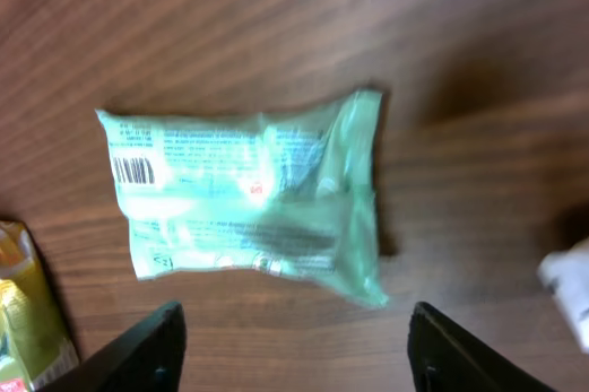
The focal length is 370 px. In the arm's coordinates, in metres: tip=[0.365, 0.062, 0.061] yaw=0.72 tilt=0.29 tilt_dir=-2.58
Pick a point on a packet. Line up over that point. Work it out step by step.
Packet: at (244, 190)
Where the gripper would land: (334, 227)
Error right in the image ≈ -0.038 m
Error up in the image ≈ 0.011 m
Image right, in the arm's axes = (cos(yaw), sin(yaw)) = (cos(0.72), sin(0.72)) = (0.752, 0.659)
Image up, in the arm's axes = (-sin(yaw), cos(yaw)) = (-0.659, 0.752)
Move = error right × image right + error up × image up = -0.038 × (0.752, 0.659) + 0.011 × (-0.659, 0.752) = (-0.036, -0.017) m
Goal = tip + move = (0.365, 0.062) + (-0.036, -0.017) = (0.329, 0.045) m
Length of the move = √((-0.036)² + (-0.017)²) = 0.040 m
Lined up before moving (within 0.02 m)? 0.040 ≥ 0.02, so no
